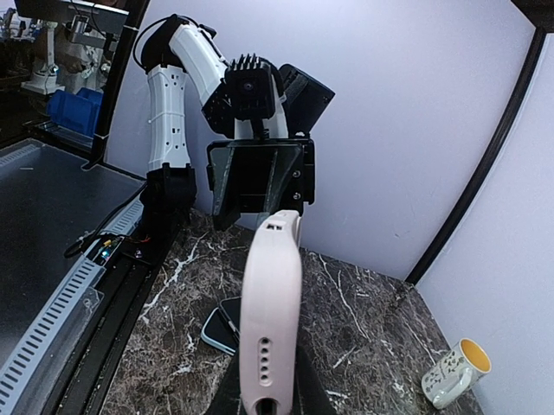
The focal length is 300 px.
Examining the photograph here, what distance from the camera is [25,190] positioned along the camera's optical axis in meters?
0.470

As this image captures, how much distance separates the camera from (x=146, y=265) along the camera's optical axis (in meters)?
0.473

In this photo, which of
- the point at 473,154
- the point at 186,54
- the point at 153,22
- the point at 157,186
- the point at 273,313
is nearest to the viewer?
the point at 273,313

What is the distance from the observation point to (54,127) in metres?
0.741

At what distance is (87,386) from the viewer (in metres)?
0.255

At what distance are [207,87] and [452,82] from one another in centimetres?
64.7

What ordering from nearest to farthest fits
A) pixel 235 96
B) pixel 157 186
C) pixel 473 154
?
pixel 235 96 → pixel 157 186 → pixel 473 154

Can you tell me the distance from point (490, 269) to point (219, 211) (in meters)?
0.743

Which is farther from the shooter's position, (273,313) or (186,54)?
(186,54)

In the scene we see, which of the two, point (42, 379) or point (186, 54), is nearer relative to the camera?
point (42, 379)

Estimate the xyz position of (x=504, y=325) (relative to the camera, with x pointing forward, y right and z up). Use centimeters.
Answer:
(50.3, 54.9, -27.4)

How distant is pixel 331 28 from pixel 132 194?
605mm

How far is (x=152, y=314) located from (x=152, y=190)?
8.05 inches

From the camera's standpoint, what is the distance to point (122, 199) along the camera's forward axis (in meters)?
0.610

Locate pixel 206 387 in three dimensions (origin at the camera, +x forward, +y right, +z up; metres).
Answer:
(0.327, -0.080, -0.230)

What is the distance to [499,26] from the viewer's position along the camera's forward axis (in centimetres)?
55.1

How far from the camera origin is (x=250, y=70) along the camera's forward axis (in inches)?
8.12

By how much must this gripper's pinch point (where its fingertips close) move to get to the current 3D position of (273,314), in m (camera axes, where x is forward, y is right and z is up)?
(-0.038, 0.000, 0.031)

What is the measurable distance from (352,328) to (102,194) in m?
0.603

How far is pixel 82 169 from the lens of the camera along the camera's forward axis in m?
0.640

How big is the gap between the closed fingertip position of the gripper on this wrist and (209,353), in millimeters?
334

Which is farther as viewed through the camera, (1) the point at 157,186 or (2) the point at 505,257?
(2) the point at 505,257

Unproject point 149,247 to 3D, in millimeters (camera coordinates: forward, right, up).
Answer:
(507, -217, -72)

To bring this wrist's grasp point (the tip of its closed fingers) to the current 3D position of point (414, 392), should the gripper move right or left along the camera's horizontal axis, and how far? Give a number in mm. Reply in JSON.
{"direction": "right", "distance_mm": 271}

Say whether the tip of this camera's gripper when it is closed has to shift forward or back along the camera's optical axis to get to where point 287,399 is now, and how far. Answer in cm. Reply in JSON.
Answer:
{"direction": "back", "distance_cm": 3.6}

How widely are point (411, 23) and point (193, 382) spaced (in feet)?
2.781

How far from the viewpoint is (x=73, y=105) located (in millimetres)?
740
